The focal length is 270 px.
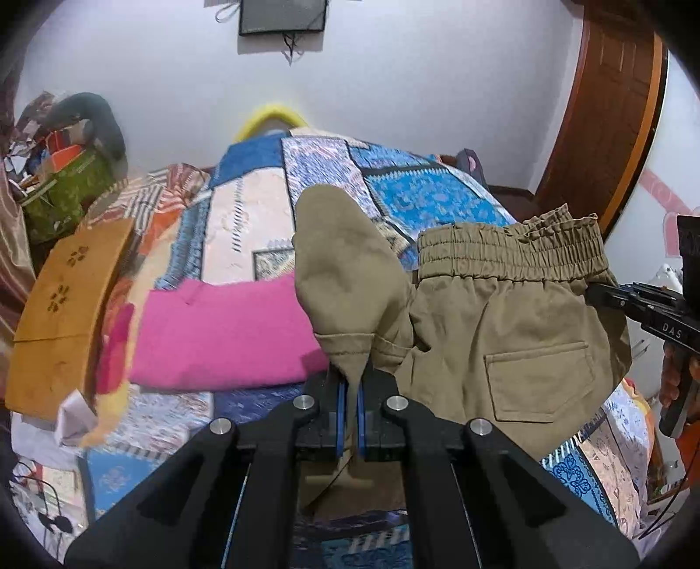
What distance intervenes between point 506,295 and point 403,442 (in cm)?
15.2

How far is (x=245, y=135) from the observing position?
1171mm

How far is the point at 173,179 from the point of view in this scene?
676 millimetres

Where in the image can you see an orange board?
(66, 314)

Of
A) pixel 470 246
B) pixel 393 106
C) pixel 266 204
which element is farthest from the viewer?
pixel 393 106

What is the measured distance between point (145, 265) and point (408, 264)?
18.38 inches

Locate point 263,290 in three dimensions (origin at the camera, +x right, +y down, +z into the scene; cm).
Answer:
(-11.6, 1.1, 34.1)

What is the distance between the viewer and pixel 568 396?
13.2 centimetres

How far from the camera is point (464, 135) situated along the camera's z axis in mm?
1495

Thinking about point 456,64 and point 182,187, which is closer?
point 182,187

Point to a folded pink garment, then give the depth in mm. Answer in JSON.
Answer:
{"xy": [219, 333], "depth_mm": 272}

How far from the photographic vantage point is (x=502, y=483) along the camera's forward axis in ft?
0.137

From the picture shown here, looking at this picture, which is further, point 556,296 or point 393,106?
point 393,106

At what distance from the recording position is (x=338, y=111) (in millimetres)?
1235

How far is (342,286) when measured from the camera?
98mm

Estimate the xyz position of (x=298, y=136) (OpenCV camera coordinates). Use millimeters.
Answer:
(-137, -375, 611)

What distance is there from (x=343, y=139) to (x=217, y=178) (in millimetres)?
346

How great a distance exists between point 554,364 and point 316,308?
0.588ft

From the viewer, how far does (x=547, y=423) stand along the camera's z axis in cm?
12.5
